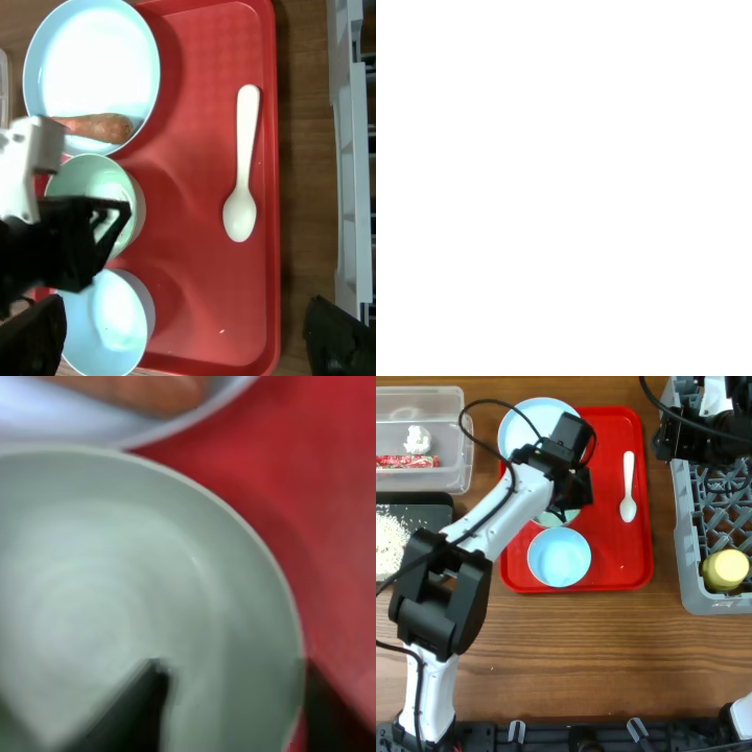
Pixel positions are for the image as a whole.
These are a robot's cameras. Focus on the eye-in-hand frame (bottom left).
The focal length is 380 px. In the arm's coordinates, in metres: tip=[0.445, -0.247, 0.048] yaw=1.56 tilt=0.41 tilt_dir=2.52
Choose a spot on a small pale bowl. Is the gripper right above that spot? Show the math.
Small pale bowl: pixel (72, 623)
Going straight down, the gripper lands at: (202, 623)
Gap right in the image ≈ -0.045 m
Gap up in the image ≈ 0.001 m
Image right, in the arm's axes = (cos(yaw), sin(yaw)) = (cos(1.56), sin(1.56)) = (0.011, 1.000)
Image up, in the arm's axes = (-sin(yaw), cos(yaw)) = (-1.000, 0.011)
Move = gap right × image right + gap up × image up = -0.045 × (0.011, 1.000) + 0.001 × (-1.000, 0.011) = (-0.001, -0.045) m
Target = tip + move = (0.445, -0.247) + (-0.001, -0.045) = (0.444, -0.292) m
Distance to move = √((-0.001)² + (-0.045)²) = 0.045 m
Lined up (within 0.02 m)? 0.045 ≥ 0.02, so no
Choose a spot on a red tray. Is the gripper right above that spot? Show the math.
Red tray: pixel (362, 508)
Going straight down, the gripper lands at: (202, 623)
Gap right in the image ≈ 0.071 m
Gap up in the image ≈ 0.041 m
Image right, in the arm's axes = (cos(yaw), sin(yaw)) = (cos(1.56), sin(1.56)) = (0.011, 1.000)
Image up, in the arm's axes = (-sin(yaw), cos(yaw)) = (-1.000, 0.011)
Move = gap right × image right + gap up × image up = 0.071 × (0.011, 1.000) + 0.041 × (-1.000, 0.011) = (-0.040, 0.071) m
Target = tip + move = (0.445, -0.247) + (-0.040, 0.071) = (0.405, -0.176) m
Distance to move = √((-0.040)² + 0.071²) = 0.081 m
Lined up (within 0.02 m)? 0.081 ≥ 0.02, so no
